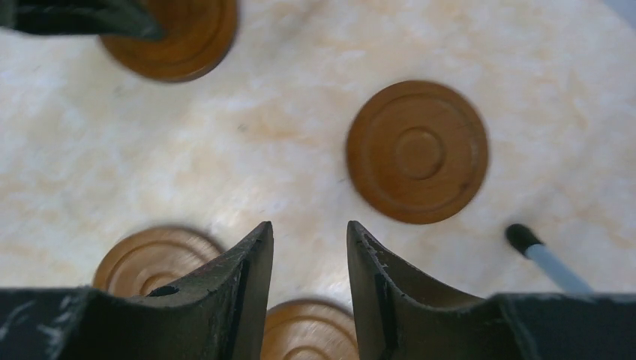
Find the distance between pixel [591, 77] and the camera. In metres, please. About 0.256 metres from the camera.
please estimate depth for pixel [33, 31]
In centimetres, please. The depth is 18.0 centimetres.
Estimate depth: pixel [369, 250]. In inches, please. Around 4.1 inches.
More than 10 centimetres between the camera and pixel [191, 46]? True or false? True.
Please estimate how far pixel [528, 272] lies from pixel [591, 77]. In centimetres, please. Straight line: 16.4 centimetres.
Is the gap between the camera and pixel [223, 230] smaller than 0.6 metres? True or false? True.
